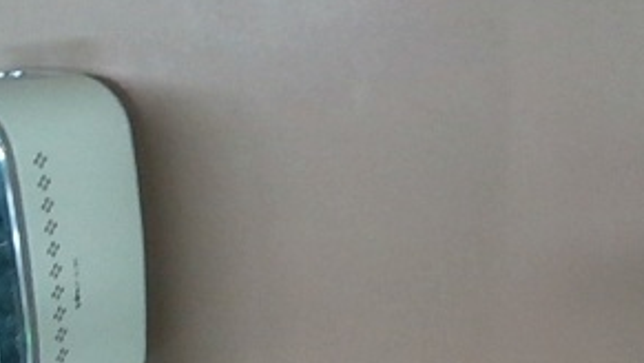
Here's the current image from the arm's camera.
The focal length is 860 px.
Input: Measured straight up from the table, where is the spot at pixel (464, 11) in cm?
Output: 0.0
